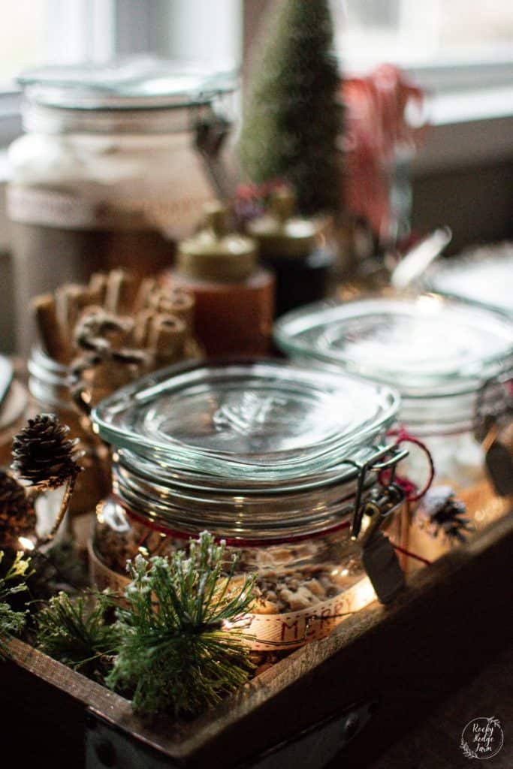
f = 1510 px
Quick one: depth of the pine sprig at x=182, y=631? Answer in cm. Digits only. 53.1
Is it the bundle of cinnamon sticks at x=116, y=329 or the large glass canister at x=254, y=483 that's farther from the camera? bundle of cinnamon sticks
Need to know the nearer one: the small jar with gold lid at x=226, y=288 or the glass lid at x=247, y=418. glass lid
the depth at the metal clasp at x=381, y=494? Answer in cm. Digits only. 58.3
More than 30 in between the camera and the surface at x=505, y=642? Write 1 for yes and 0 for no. 0
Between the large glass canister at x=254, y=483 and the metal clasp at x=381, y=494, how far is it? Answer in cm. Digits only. 5.5
